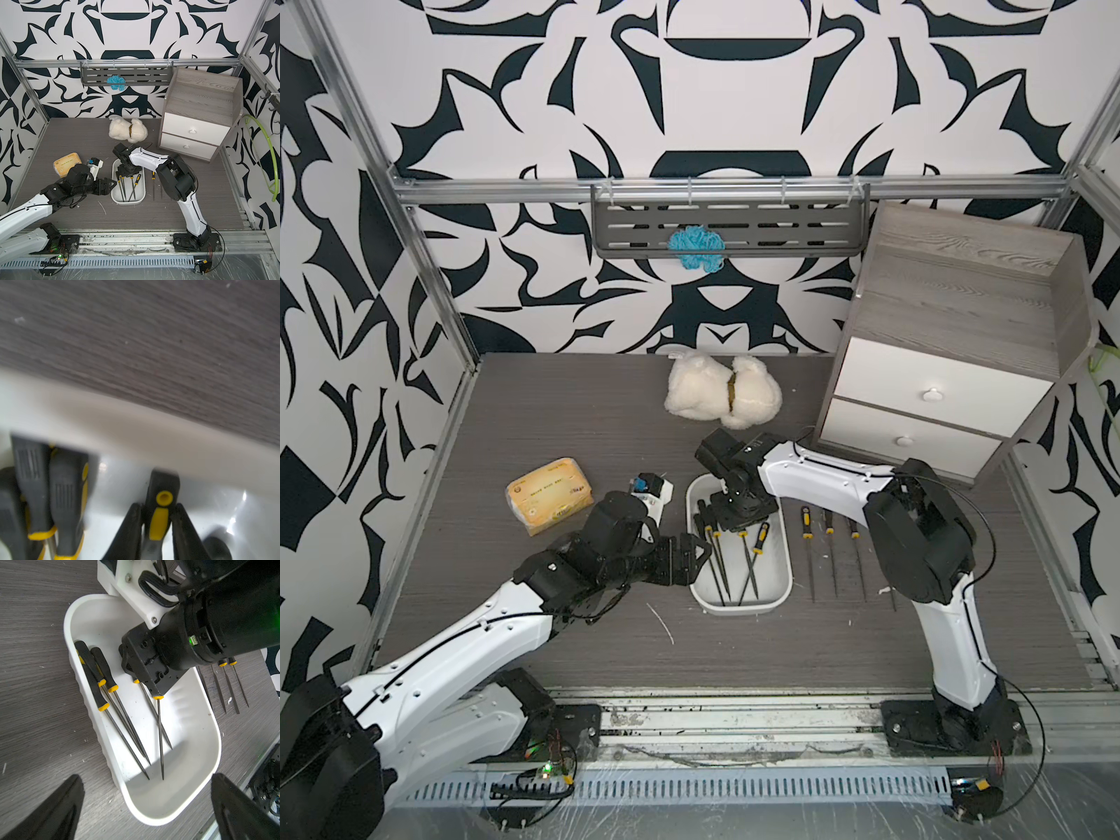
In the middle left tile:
Lining up with the file at (163, 486) — what's the left/right and up/down move for the gripper? (Unit: centimetres) Tell me briefly.
Answer: Shift it 0.1 cm to the right and 2.4 cm up.
